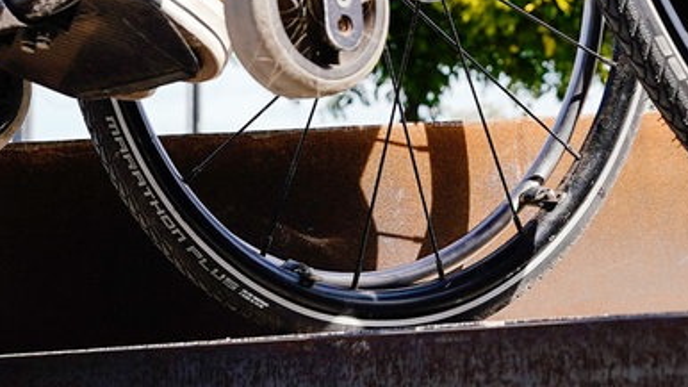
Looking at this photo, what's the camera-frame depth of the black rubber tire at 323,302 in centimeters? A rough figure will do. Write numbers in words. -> two hundred thirty-seven centimetres
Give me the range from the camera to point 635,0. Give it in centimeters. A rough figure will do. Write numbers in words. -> one hundred eighty-eight centimetres
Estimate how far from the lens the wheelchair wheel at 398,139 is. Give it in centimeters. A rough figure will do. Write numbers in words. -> two hundred sixty-eight centimetres
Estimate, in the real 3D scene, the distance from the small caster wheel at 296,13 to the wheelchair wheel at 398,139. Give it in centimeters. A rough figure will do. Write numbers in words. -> eighty-seven centimetres
